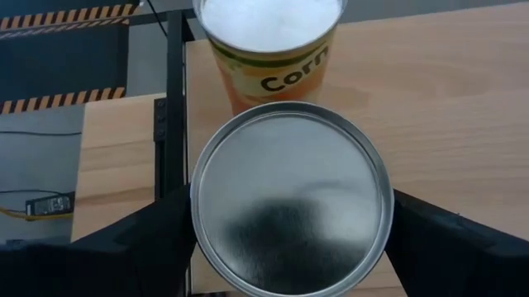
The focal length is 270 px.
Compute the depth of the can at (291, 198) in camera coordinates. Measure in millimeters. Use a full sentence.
Measured from the camera, the can at (291, 198) is 88 mm away.
